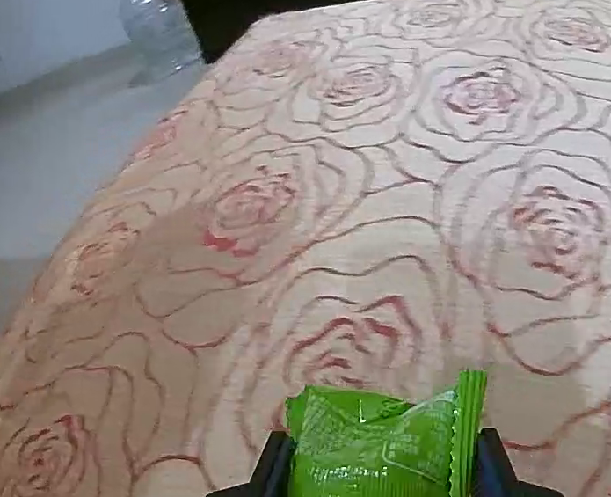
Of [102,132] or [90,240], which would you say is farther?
[102,132]

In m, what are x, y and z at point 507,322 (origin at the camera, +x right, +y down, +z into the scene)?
(0.080, 0.028, 0.202)

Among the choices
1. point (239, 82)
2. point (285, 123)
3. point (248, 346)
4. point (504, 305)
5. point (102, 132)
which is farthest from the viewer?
point (102, 132)

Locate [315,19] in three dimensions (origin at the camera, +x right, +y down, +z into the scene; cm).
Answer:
(0.4, -24.6, 54.8)

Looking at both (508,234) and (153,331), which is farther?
(153,331)

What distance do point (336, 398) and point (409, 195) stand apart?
17.7 centimetres

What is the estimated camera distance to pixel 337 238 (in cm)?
27.0

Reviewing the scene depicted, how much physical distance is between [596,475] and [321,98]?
1.048 ft

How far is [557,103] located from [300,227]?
0.181 m

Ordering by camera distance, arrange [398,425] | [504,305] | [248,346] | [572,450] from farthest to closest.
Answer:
[248,346] → [504,305] → [572,450] → [398,425]

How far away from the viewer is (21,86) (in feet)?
8.147

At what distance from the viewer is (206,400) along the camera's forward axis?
8.67 inches

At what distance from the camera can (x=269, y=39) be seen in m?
0.538

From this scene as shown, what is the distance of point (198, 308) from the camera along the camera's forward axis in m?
0.263

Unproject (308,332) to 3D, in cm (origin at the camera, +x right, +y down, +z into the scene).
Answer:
(0.1, 3.6, 23.1)

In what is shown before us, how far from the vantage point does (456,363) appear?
196 millimetres

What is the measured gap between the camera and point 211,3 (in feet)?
4.530

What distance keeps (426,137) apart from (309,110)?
0.103 meters

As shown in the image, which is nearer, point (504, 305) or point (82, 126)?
point (504, 305)

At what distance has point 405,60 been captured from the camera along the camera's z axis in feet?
1.338

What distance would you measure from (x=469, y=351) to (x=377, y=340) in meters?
0.038

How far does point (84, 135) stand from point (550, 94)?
1672 millimetres

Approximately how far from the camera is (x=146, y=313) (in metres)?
0.274
